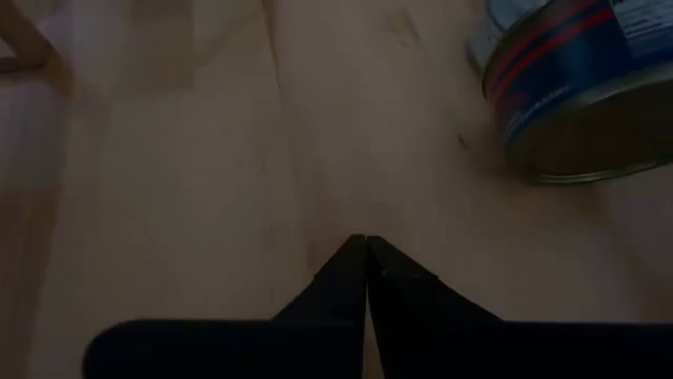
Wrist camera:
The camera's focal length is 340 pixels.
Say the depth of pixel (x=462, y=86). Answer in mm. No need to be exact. 188 mm
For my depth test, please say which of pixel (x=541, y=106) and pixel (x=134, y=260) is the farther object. pixel (x=134, y=260)
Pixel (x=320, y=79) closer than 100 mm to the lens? nope
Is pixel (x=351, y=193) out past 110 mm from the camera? yep
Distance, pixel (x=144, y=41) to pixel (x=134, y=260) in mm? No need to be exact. 142 mm
